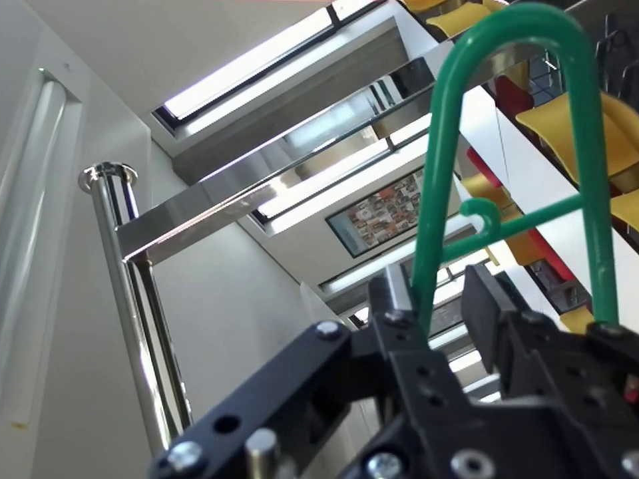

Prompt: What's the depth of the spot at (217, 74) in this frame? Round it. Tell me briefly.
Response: 3.9 m from the camera.

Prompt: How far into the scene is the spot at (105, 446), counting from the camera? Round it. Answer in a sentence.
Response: Its depth is about 1.4 m.

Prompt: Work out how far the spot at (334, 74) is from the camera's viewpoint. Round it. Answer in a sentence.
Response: I'd estimate 3.9 m.

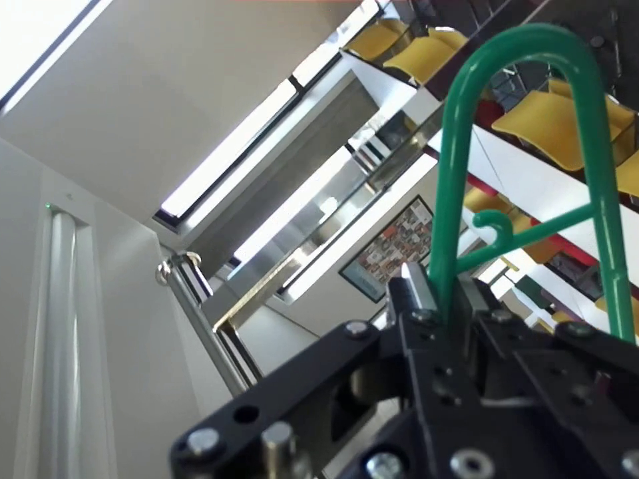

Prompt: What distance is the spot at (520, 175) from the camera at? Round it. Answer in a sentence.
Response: The camera is 2.3 m from the spot at (520, 175).

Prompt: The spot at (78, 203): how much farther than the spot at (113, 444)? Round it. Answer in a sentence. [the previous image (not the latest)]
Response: The spot at (78, 203) sits 0.4 m further back.

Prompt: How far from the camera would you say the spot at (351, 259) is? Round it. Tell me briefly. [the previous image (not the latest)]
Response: Around 5.7 m.

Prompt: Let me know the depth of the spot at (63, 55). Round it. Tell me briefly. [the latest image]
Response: 3.1 m, roughly.

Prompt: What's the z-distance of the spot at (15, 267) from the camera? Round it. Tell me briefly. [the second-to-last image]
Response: About 1.4 m.

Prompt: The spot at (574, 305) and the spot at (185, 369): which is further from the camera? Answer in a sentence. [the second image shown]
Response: The spot at (574, 305), it's more distant.

